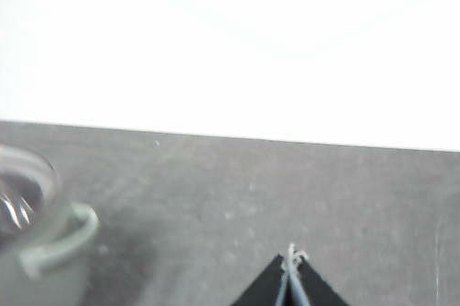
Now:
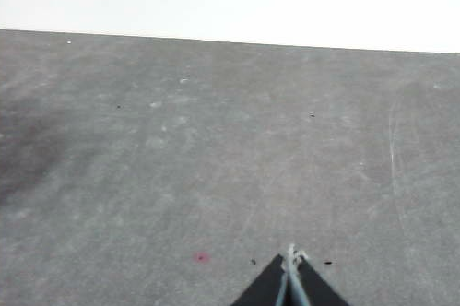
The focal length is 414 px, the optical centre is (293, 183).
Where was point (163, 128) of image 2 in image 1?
[235, 243]
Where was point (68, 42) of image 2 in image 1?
[156, 144]
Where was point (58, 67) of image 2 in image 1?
[149, 173]
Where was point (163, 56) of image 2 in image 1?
[235, 159]
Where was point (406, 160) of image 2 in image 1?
[450, 288]
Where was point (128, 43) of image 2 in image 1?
[205, 144]
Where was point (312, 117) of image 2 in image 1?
[364, 232]
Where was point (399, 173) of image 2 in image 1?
[443, 304]
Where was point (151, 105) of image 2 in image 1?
[225, 216]
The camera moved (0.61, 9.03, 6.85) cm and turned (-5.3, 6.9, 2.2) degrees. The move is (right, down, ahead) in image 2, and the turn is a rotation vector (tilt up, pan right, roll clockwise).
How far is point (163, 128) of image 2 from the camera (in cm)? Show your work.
Same point in image 1: (235, 243)
Lens distortion: small
Without the rotation = (235, 243) rotated by (5.3, -6.9, -2.2) degrees = (185, 208)
Disparity in y = 208 - 128 = 80 px
Pixels from centre = 208 - 183 = 25 px
Depth = (focal length * move down - pixels from centre * move ahead) / disparity = (414 * 9.03 - 25 * 6.85) / 80 = (3738.42 - 171.25) / 80 = 3567.17 / 80 = 44.6 cm
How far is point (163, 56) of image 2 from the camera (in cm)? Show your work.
Same point in image 1: (235, 159)
Lens distortion: small
Without the rotation = (235, 159) rotated by (5.3, -6.9, -2.2) degrees = (181, 122)
Disparity in y = 122 - 56 = 66 px
Pixels from centre = 122 - 183 = -61 px
Depth = (focal length * move down - pixels from centre * move ahead) / disparity = (414 * 9.03 - (-61) * 6.85) / 66 = (3738.42 - (-417.85)) / 66 = 4156.27 / 66 = 63.0 cm
